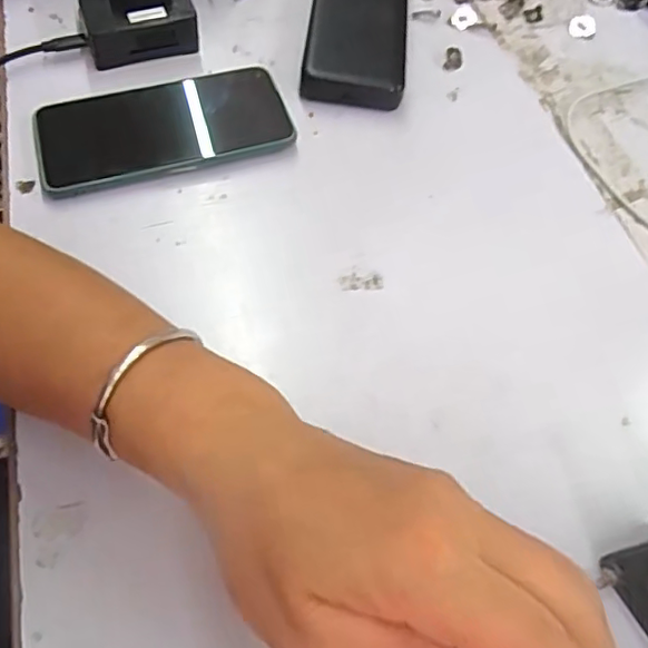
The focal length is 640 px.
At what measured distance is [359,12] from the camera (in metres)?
0.445

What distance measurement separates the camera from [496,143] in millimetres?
438

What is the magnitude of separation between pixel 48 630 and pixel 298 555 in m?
0.156

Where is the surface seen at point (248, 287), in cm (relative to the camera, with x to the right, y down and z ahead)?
(-4.3, -2.3, 36.7)

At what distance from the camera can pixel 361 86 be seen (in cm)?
41.9

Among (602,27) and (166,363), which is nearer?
(166,363)

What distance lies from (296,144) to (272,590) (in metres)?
0.289

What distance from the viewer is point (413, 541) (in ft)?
0.621

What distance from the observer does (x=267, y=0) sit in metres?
0.480

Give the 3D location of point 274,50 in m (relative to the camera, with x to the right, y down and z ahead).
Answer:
(-0.037, -0.205, 0.450)

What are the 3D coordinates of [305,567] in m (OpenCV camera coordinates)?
(-0.006, 0.065, 0.193)

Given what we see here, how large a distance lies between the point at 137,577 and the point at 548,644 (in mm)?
185

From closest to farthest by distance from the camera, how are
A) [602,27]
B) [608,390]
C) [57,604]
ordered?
[57,604] < [608,390] < [602,27]

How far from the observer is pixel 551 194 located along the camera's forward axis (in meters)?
0.423

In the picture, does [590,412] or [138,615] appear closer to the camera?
[138,615]

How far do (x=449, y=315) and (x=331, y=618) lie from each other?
0.212 m

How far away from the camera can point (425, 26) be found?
48.5cm

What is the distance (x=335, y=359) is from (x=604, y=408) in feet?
0.467

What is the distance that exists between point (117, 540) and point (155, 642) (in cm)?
4.4

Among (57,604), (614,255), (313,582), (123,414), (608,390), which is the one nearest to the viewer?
(313,582)

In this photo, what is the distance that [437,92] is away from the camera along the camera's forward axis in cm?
45.5

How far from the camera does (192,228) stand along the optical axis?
1.242ft

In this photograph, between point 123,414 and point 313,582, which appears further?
point 123,414
